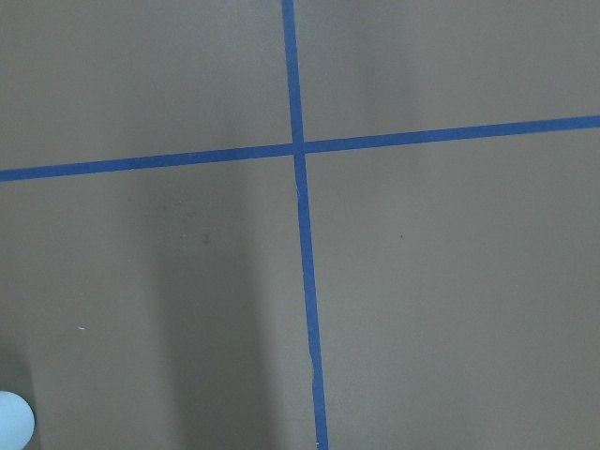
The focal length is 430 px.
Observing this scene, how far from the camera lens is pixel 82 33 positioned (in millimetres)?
379

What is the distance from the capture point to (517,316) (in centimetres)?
37.5

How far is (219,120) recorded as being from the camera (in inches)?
14.85

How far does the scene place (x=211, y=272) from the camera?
1.252 feet

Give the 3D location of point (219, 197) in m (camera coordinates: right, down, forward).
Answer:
(-0.070, -0.023, 0.379)

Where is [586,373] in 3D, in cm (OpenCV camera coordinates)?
(24.9, 13.1, 37.4)

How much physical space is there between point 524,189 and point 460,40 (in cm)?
13.9

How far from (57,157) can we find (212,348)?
218mm

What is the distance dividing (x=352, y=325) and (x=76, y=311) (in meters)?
0.247

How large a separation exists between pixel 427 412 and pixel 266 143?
0.275 m

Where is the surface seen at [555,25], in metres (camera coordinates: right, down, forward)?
(0.216, -0.168, 0.364)

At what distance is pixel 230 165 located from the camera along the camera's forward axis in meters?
0.378

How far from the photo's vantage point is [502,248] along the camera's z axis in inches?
14.69

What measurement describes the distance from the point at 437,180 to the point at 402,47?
0.386 ft

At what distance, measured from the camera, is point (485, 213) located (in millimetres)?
372

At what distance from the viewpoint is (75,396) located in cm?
39.0

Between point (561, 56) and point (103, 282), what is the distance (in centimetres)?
44.2

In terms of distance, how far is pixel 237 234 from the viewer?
38.0 centimetres
